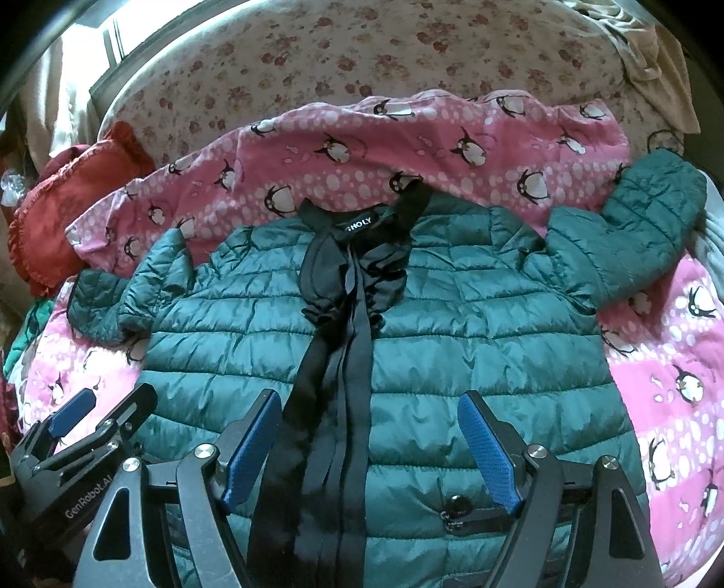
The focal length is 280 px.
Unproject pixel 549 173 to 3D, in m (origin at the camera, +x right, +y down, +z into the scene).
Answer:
(0.268, -0.213, 0.299)

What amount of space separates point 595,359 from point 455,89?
1.346ft

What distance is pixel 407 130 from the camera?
11.92 inches

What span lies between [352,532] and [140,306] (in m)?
0.32

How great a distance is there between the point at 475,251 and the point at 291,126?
0.981 ft

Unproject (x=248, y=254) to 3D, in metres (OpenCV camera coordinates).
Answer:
(-0.162, -0.091, 0.358)

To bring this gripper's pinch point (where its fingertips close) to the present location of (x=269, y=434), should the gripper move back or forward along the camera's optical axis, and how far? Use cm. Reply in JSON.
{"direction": "back", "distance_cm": 3.1}

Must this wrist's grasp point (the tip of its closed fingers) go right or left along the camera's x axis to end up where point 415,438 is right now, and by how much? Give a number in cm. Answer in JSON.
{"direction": "right", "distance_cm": 2.9}

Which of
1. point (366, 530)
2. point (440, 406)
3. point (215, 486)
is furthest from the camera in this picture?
point (440, 406)

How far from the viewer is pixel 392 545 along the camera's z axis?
11.6 centimetres

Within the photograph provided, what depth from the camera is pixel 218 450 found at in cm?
7.1

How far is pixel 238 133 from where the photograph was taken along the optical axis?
0.35 metres

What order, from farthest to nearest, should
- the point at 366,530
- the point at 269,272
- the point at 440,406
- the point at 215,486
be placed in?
the point at 269,272 → the point at 440,406 → the point at 366,530 → the point at 215,486

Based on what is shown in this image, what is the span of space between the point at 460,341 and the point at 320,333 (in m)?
0.11

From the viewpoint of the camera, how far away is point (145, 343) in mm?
288

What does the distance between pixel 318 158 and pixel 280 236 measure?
128mm

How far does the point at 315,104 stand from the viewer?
0.999 ft

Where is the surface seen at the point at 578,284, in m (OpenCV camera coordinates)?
(0.195, -0.033, 0.199)

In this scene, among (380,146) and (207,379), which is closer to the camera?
(207,379)

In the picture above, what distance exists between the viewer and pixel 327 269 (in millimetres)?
297

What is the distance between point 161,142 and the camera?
1.234 ft

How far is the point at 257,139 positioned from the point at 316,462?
424mm

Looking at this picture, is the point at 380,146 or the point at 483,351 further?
the point at 380,146

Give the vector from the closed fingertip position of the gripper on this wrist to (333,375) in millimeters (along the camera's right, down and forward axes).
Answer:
(-23, 2, 61)

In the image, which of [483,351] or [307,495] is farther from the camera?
[483,351]

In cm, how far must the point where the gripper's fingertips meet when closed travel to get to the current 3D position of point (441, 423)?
6.0

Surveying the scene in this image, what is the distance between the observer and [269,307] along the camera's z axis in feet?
0.85
